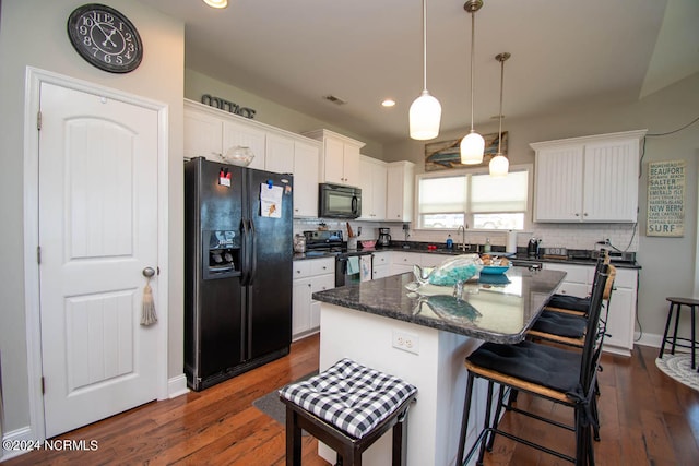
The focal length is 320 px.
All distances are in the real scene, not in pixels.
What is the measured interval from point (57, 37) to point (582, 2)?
3196 mm

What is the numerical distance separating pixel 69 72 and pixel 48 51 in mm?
123

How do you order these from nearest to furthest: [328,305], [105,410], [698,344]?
1. [328,305]
2. [105,410]
3. [698,344]

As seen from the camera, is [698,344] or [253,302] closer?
[253,302]

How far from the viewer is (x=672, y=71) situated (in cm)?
313

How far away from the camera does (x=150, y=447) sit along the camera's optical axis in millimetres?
1806

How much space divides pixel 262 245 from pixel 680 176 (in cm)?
437

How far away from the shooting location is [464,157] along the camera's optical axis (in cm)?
231

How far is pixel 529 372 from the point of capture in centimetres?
134

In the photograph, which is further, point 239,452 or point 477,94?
point 477,94

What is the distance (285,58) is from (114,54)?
129cm

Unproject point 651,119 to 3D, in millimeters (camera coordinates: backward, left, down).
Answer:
(-3531, -3338, -1256)

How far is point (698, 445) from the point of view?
191cm

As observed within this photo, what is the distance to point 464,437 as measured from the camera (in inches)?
56.6

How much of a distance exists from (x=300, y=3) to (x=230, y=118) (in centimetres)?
127

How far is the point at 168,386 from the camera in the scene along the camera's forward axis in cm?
233

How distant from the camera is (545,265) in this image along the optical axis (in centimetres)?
370

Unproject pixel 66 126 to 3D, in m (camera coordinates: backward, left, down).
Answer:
(-1.87, 1.66, -0.63)

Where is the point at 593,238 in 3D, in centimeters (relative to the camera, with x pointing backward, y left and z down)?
(-386, -295, 7)

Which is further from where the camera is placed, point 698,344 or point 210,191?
point 698,344

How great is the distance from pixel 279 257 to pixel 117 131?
1.53 meters

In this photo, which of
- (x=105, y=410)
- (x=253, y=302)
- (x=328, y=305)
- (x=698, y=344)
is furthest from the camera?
(x=698, y=344)

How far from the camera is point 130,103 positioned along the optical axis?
211 centimetres
